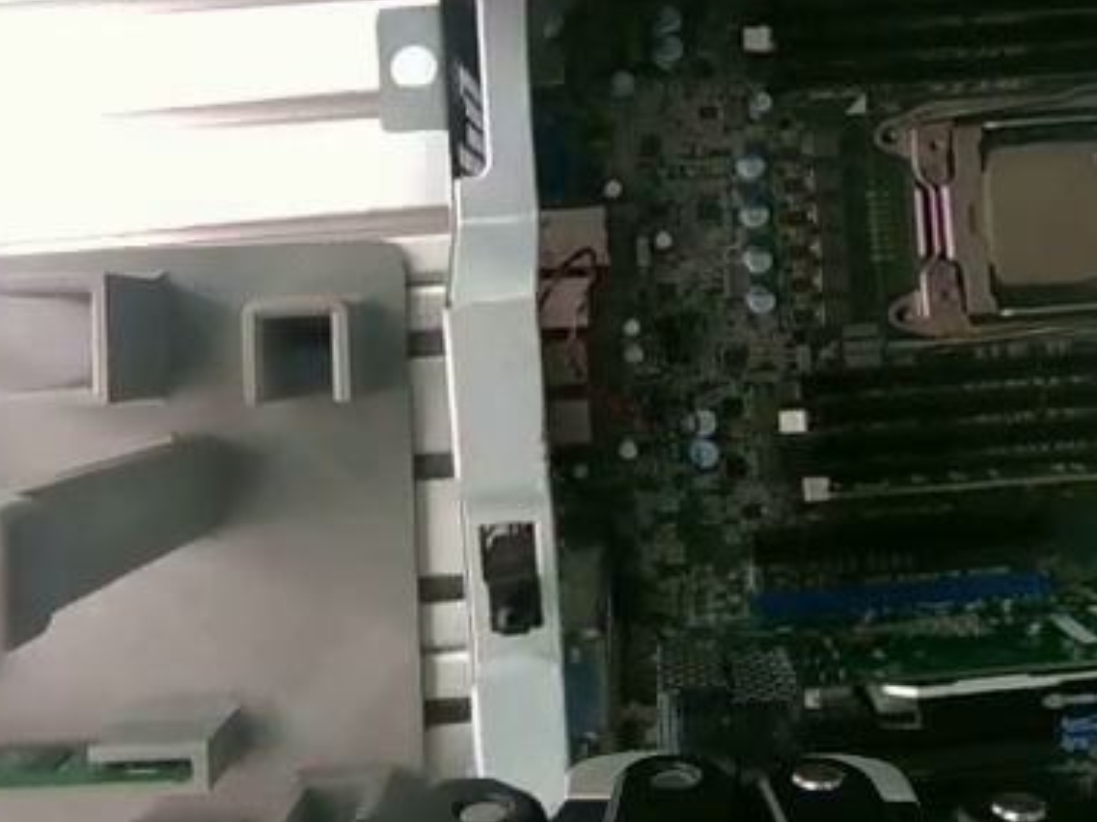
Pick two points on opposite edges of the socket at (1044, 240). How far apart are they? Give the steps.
Actual span: about 7.4 cm
Edges: (1033, 94), (1052, 331)
Span in pixels = sqrt((1052 - 1033)^2 + (331 - 94)^2) = 238 px
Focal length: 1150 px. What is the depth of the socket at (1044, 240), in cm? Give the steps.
Distance from the camera = focal length * actual span / span in pixels = 1150 * 7.4 / 238 = 35.8 cm
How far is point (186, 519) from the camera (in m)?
0.34
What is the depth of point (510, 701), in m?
0.20
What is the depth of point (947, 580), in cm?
35.3
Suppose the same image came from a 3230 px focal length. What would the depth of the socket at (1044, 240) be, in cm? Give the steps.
Distance from the camera = focal length * actual span / span in pixels = 3230 * 7.4 / 238 = 100.4 cm
